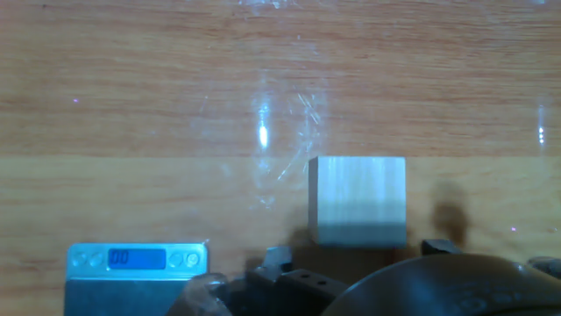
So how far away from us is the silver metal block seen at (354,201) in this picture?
around 263 millimetres
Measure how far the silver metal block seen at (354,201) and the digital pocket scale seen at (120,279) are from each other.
around 185 millimetres
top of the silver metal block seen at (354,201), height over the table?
around 58 millimetres
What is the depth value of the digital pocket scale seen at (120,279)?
around 300 millimetres
